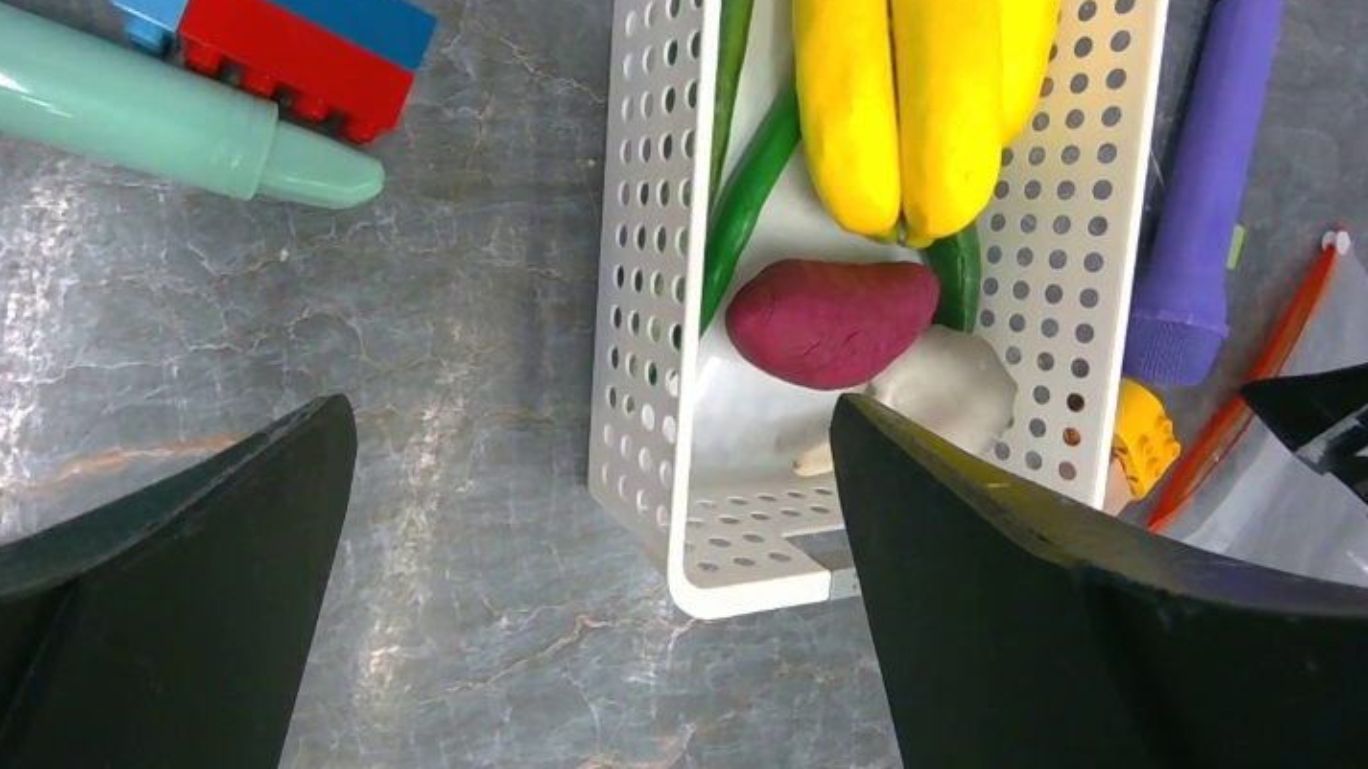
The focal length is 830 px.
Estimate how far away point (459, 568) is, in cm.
31.3
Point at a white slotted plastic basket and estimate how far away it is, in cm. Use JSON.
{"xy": [739, 442], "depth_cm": 35.7}
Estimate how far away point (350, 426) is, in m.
0.150
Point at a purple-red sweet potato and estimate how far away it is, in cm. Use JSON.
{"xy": [824, 319], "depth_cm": 30.5}
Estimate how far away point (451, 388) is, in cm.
30.3
